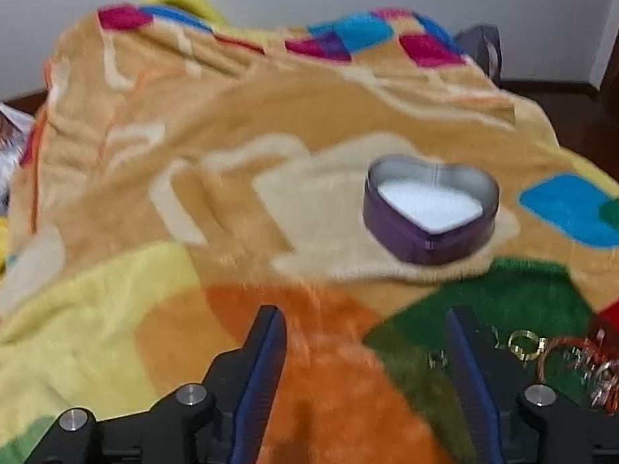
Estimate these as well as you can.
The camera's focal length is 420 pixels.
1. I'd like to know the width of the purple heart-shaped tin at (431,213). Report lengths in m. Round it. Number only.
0.09
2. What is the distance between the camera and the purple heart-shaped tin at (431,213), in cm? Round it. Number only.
30
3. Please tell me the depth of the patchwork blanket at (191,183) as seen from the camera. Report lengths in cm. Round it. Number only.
31
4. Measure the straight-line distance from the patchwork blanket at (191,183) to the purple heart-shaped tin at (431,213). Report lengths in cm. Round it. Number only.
19
